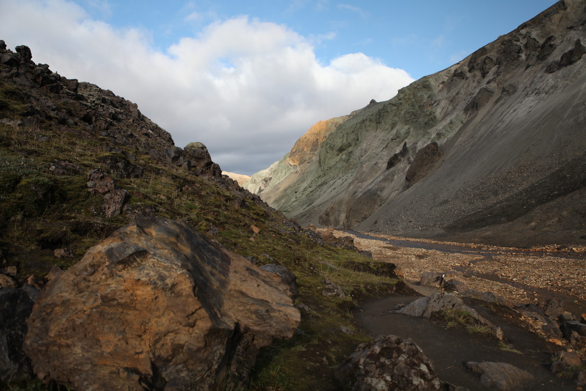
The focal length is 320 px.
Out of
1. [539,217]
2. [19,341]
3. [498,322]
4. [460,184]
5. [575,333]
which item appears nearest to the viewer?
[19,341]

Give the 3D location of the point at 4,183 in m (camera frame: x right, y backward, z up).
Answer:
(-6.30, -6.95, 0.26)

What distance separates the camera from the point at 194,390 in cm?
345

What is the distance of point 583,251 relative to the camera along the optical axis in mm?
20078

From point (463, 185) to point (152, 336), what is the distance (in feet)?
145

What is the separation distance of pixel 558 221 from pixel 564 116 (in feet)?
64.1

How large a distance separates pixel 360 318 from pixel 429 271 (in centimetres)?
859

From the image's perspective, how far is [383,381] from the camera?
4.22 metres

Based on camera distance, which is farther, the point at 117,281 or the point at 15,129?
the point at 15,129

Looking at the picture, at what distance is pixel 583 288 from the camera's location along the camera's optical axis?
42.0 feet

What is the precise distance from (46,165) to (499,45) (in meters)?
81.3

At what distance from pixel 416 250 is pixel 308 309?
893 inches

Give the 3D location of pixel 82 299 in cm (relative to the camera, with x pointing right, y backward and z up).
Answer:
(-227, -343, -113)

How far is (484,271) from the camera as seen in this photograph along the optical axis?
58.1 ft

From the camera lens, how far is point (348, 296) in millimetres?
9562

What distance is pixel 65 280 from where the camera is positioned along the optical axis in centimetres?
357

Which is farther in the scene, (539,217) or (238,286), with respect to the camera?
(539,217)

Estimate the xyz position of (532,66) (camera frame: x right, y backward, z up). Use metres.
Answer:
(40.23, -53.44, 21.69)

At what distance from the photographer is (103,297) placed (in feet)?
11.2

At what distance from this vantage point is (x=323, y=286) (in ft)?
31.8

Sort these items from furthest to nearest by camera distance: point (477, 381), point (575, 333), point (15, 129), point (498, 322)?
1. point (15, 129)
2. point (498, 322)
3. point (575, 333)
4. point (477, 381)

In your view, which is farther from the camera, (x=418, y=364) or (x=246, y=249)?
(x=246, y=249)

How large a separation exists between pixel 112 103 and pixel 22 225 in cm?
2343
